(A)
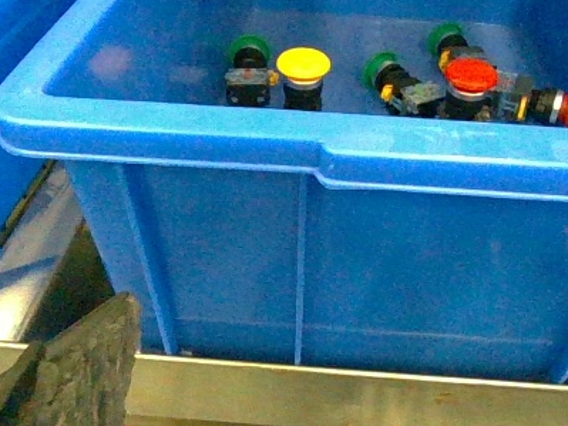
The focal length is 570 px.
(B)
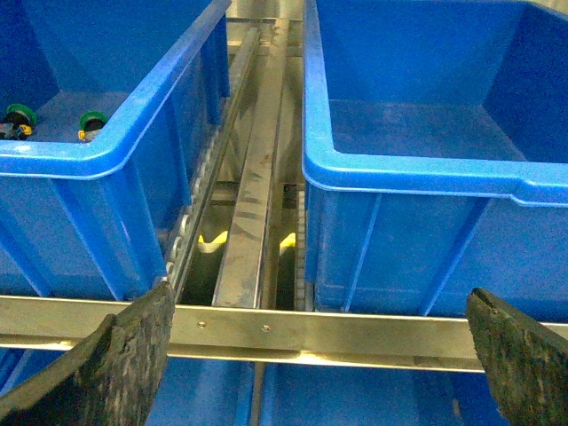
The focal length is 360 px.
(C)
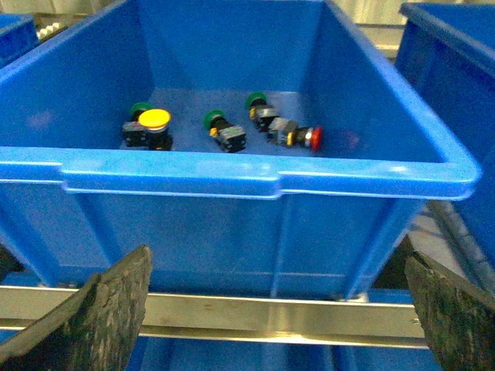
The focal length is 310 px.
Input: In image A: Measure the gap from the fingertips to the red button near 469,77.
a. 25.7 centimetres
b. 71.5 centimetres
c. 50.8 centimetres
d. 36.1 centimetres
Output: d
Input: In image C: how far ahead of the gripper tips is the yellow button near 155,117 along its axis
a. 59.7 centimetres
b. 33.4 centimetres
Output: b
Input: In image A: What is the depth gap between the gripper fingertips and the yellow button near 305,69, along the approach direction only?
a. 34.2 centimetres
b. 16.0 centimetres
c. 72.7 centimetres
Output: a
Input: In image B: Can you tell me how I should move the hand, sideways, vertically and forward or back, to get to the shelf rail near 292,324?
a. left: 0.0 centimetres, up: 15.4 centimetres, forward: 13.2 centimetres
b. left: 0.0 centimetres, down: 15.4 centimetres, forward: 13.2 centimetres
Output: b
